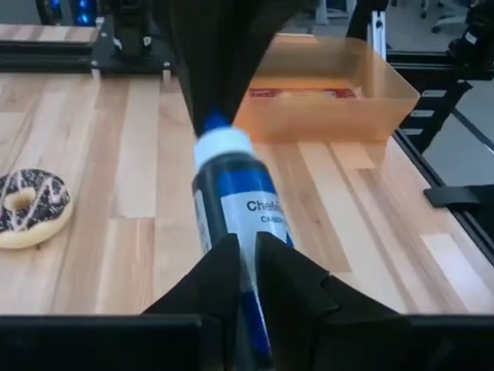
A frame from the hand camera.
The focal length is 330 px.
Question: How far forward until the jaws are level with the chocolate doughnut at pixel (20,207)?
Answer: Roughly 17 centimetres.

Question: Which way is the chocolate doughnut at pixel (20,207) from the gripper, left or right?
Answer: Left.

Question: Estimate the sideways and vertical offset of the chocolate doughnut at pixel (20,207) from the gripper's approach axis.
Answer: 19 centimetres left, 6 centimetres down.

